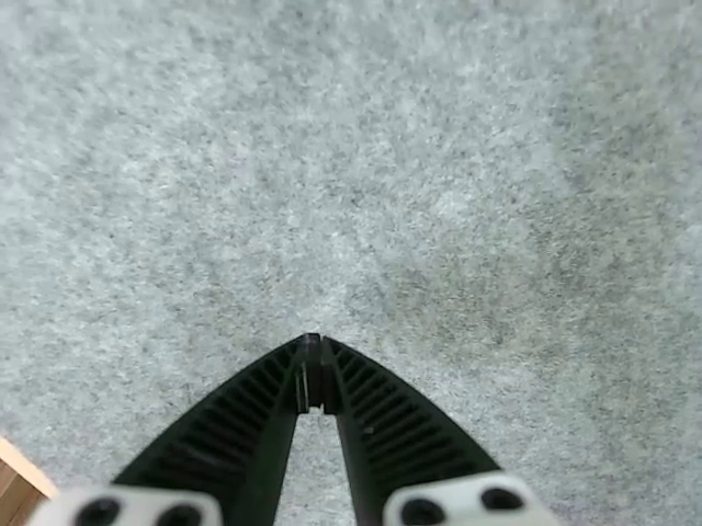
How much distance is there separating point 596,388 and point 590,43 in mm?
116

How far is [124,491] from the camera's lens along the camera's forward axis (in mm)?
75

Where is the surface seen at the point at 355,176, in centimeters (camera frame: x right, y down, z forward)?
(0.5, -2.4, 14.5)

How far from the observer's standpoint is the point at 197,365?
0.175 metres

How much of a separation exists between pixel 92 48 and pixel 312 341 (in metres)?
0.095

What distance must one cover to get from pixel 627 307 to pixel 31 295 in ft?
0.637

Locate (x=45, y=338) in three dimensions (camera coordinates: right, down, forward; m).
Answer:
(-0.099, 0.027, 0.170)

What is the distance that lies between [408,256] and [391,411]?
6.5 centimetres

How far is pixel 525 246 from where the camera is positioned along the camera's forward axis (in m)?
0.154

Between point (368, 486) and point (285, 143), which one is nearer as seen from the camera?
point (368, 486)

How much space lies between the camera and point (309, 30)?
0.128 metres

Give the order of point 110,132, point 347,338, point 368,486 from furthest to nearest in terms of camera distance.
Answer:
point 347,338
point 110,132
point 368,486

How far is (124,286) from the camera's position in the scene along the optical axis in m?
0.161

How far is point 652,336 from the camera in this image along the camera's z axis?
16.9cm

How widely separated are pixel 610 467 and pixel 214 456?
174mm

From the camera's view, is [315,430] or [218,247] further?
[315,430]

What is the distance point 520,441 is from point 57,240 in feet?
0.576

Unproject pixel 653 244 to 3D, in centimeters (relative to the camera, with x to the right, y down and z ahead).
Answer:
(9.6, -0.4, 15.4)

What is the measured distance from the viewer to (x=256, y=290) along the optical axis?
0.161 meters

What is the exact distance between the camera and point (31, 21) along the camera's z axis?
12.8 centimetres

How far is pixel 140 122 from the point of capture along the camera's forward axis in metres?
0.139

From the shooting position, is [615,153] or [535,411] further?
[535,411]

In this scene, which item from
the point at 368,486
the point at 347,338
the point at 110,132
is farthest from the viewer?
the point at 347,338
